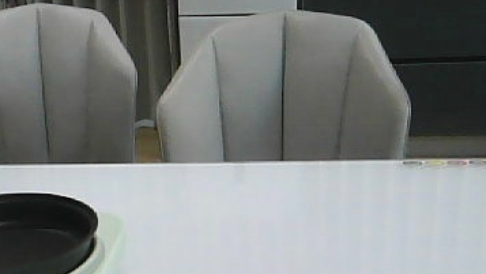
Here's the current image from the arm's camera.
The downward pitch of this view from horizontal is 15 degrees.
